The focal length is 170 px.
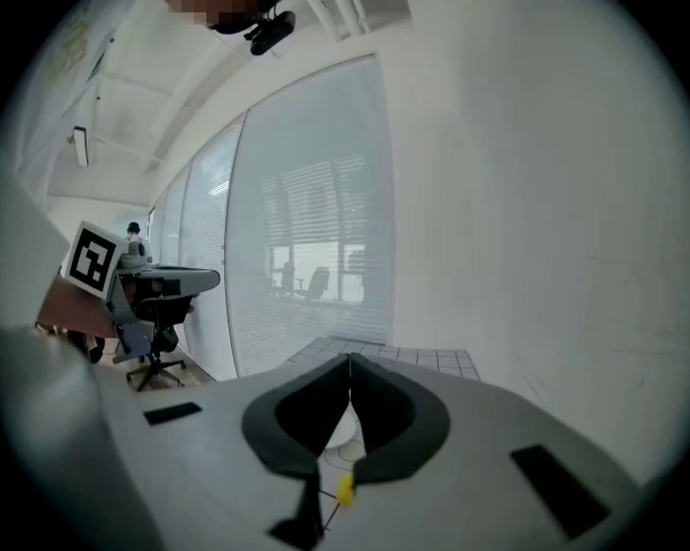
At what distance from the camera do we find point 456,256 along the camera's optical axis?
19.97 inches

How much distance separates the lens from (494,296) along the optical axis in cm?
44.7

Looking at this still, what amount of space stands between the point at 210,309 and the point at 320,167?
130.1 cm

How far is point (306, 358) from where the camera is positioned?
0.547 metres

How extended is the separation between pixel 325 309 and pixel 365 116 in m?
0.893

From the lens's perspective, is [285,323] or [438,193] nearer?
[438,193]

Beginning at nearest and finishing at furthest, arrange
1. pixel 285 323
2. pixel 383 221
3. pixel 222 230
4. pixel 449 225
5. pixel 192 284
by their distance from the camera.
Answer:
pixel 192 284 < pixel 449 225 < pixel 383 221 < pixel 285 323 < pixel 222 230

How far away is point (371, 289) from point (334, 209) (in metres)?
0.362

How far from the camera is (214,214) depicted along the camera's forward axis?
1.048m

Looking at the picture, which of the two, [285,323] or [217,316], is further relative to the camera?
[217,316]

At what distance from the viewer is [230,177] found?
0.967m

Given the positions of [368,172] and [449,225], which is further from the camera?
[368,172]

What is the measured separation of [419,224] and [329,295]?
45.0 cm

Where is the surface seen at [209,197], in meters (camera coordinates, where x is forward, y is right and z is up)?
(1.093, -1.102, 0.620)

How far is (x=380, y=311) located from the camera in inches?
24.81

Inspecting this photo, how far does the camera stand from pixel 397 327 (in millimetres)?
600

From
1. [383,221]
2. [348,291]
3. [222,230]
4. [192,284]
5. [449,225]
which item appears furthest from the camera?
[222,230]

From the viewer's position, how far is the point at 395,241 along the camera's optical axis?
1.940 ft

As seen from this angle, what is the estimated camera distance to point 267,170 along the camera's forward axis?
0.822 m

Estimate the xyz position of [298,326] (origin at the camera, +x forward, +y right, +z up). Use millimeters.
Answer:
(791, -226, -245)

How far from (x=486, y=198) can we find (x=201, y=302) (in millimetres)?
1932

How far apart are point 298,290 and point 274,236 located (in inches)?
11.95

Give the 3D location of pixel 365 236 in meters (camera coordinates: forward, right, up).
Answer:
(0.634, 0.079, 0.151)
